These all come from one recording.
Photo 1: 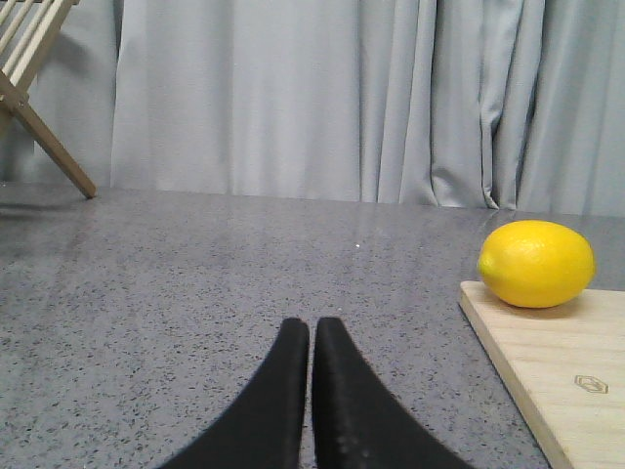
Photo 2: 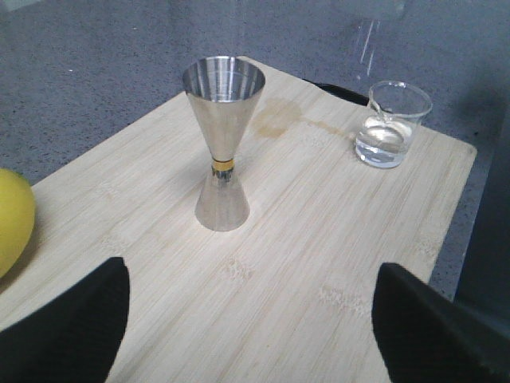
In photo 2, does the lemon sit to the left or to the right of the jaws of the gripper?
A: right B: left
B
